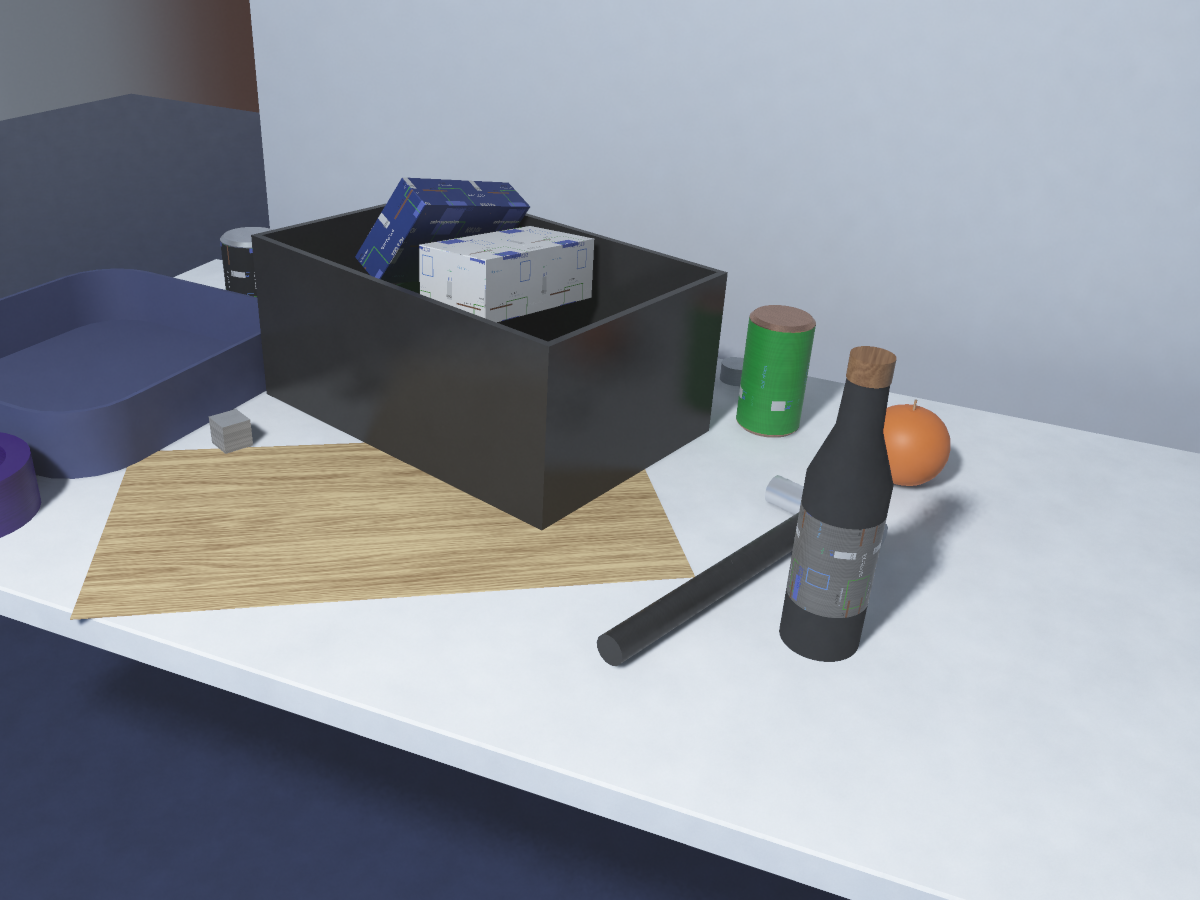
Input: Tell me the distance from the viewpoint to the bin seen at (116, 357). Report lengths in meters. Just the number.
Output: 1.168
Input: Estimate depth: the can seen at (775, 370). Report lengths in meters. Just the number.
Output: 1.059
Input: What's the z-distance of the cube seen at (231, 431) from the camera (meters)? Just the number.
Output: 0.997
